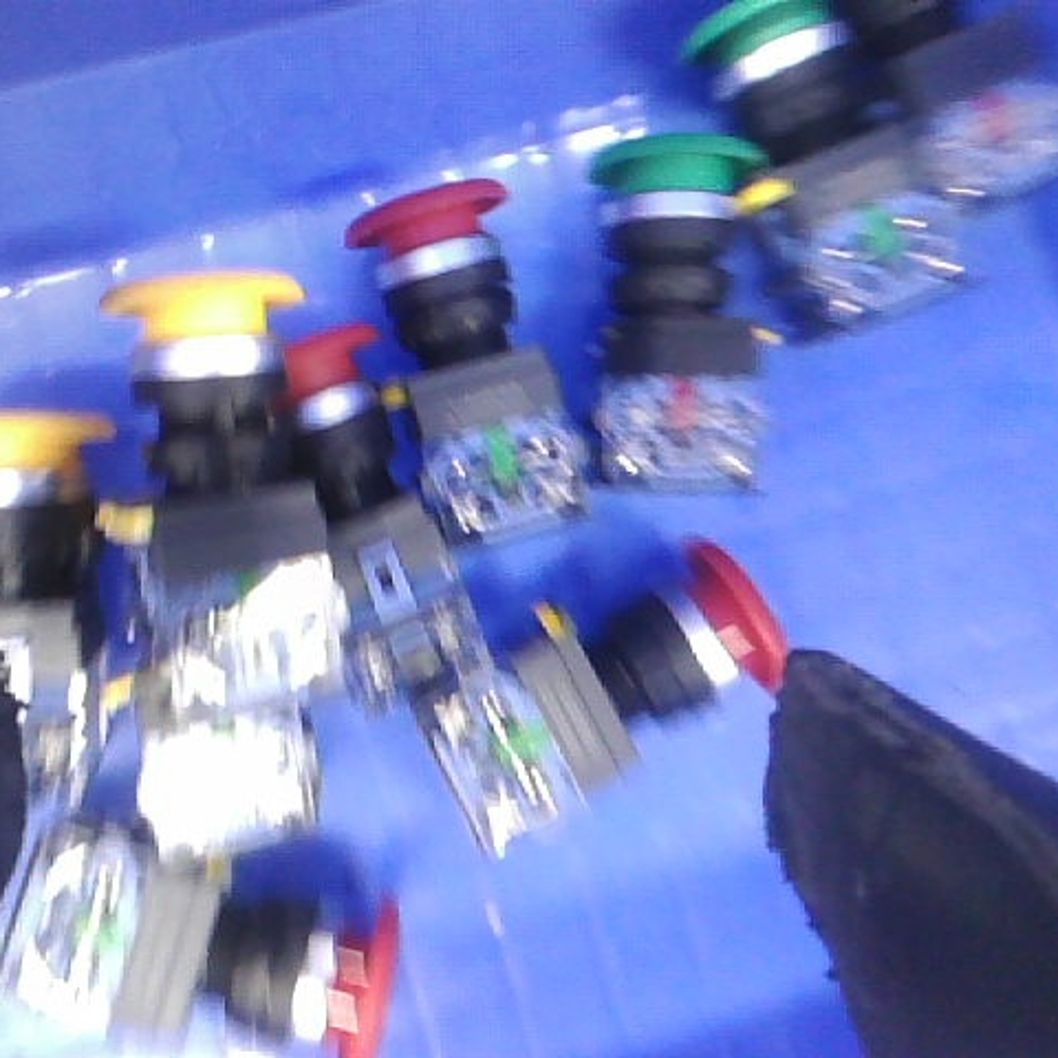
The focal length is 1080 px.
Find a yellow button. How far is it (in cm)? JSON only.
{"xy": [201, 303], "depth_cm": 19.1}
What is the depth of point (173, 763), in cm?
22.1
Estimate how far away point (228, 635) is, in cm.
19.6
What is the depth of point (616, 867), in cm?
25.1
